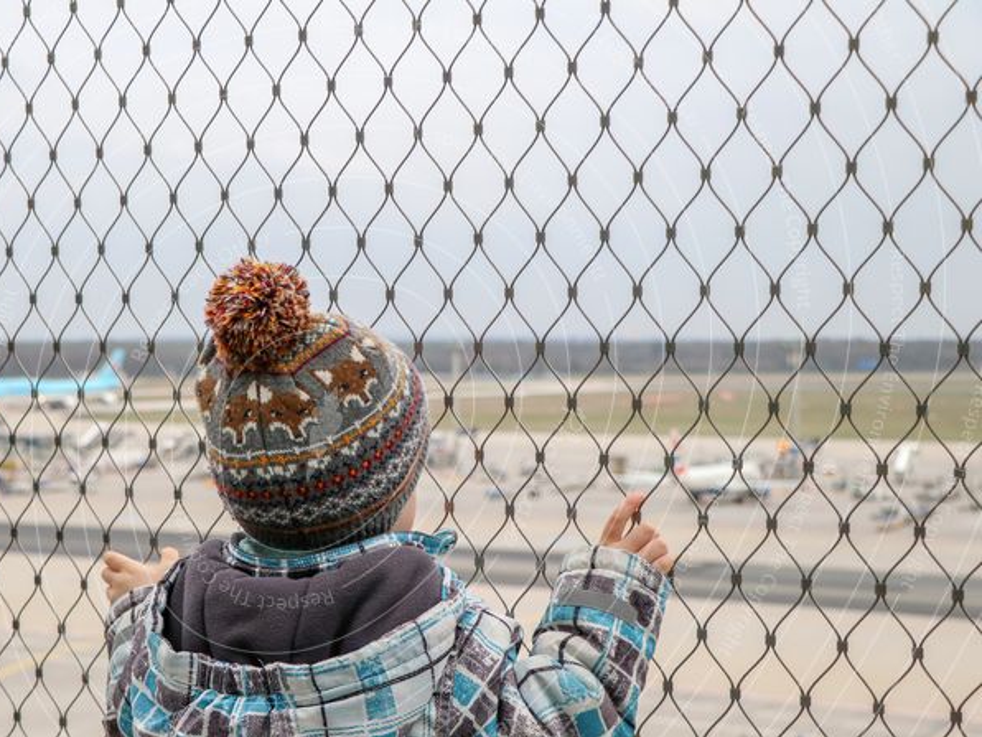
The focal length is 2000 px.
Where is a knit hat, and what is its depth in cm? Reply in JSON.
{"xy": [303, 414], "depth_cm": 162.0}
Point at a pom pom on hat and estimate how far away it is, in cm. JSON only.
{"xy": [256, 312], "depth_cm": 163.6}
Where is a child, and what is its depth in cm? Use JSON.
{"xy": [351, 630], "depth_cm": 163.5}
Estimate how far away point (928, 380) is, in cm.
218.9
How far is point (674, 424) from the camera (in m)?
2.274
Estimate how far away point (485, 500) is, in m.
2.385
